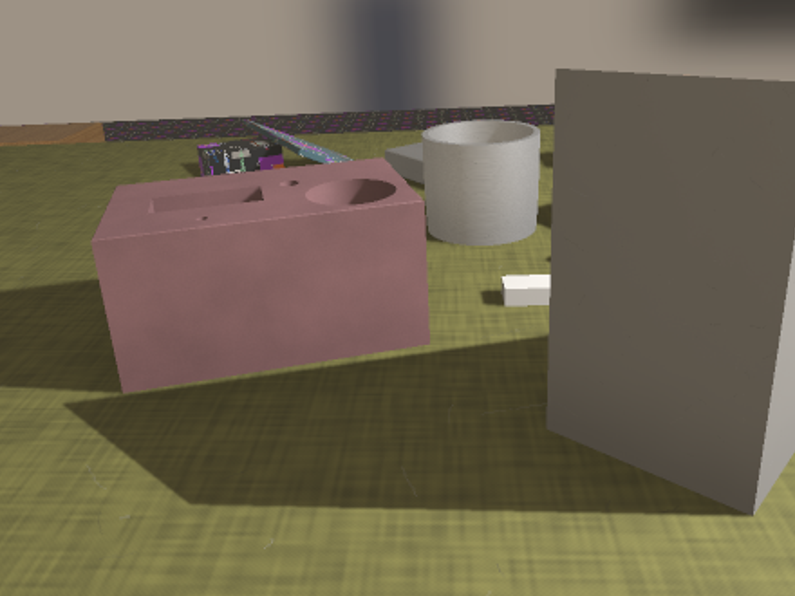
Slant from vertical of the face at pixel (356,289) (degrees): 0°
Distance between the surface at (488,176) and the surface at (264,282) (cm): 18.1 cm
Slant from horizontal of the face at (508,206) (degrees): 88°
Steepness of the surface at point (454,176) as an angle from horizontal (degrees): 89°
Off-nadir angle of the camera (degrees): 65°
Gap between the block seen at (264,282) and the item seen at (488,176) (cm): 6.3 cm
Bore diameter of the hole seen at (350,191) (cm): 4.2 cm
